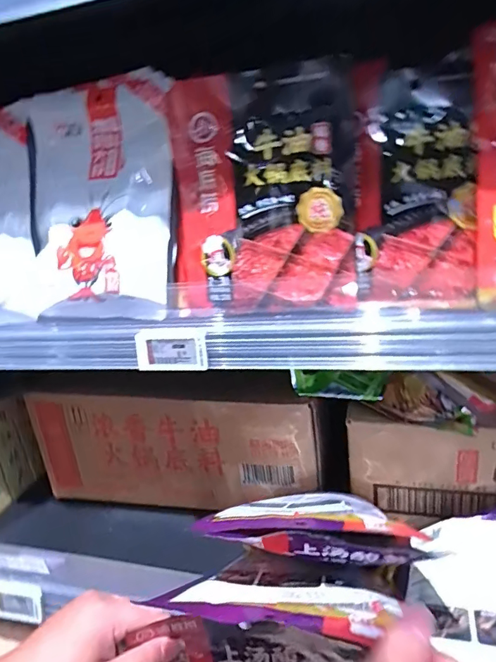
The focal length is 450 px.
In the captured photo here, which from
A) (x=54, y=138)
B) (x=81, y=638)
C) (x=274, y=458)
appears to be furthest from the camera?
(x=274, y=458)

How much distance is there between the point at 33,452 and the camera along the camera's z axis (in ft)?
2.413

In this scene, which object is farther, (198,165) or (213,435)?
(213,435)

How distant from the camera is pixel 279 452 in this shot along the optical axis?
1.782ft

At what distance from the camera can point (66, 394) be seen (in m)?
0.606

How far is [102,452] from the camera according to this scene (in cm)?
61.7

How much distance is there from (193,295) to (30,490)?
474 mm

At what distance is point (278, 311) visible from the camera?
40.9 centimetres

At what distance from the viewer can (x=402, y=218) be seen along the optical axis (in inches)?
15.54

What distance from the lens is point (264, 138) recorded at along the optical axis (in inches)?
15.10

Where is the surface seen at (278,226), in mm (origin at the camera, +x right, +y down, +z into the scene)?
(26, -91, 392)

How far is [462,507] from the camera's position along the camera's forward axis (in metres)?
0.505

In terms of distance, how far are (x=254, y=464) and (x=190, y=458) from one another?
8.6 centimetres

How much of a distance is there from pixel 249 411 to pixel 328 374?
10.3 centimetres

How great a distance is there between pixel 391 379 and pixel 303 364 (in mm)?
180

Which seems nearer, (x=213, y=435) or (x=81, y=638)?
(x=81, y=638)

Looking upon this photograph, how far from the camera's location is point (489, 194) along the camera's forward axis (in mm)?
362

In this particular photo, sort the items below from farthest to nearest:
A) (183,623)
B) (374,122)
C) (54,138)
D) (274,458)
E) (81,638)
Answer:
1. (274,458)
2. (54,138)
3. (374,122)
4. (183,623)
5. (81,638)

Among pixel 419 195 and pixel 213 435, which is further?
pixel 213 435

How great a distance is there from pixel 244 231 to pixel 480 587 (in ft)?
1.362

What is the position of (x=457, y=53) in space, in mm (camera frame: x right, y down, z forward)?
(177, -235, 379)

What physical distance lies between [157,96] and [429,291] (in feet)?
1.039

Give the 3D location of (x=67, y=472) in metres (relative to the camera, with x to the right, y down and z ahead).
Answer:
(-0.270, 0.211, 0.666)
